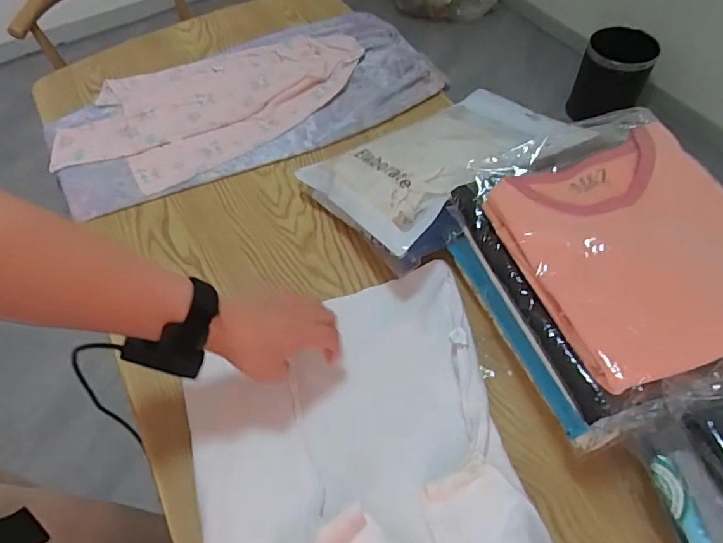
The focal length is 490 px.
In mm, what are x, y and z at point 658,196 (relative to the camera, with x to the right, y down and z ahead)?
(286, -72, 472)

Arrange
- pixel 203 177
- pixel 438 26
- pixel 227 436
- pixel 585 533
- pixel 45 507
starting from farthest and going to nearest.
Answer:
pixel 438 26
pixel 203 177
pixel 227 436
pixel 585 533
pixel 45 507

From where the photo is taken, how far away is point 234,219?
688 mm

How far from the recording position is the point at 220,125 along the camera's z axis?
0.786m

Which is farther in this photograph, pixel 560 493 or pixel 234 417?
pixel 234 417

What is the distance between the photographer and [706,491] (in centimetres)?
37.1

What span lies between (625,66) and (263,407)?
176.9 cm

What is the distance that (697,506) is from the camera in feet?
1.258

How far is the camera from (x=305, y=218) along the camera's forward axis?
0.683m

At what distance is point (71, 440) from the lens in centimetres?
128.9

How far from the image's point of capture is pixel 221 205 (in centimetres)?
69.9

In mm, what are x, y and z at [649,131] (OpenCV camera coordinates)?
(296, -143, 503)

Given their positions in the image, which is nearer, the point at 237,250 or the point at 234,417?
the point at 234,417

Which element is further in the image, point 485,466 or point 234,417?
point 234,417

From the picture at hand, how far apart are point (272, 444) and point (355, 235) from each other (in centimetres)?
27.4

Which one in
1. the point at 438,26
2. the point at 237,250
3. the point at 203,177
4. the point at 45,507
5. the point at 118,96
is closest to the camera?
the point at 45,507

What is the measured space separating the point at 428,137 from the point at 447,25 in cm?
196.1

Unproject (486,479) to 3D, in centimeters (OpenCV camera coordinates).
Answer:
(12.0, 19.9, 46.8)

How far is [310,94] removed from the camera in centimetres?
78.6

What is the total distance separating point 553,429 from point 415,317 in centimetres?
18.8

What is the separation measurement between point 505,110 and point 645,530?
1.922ft

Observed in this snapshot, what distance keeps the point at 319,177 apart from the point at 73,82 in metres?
0.547

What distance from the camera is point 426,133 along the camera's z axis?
66.9 centimetres
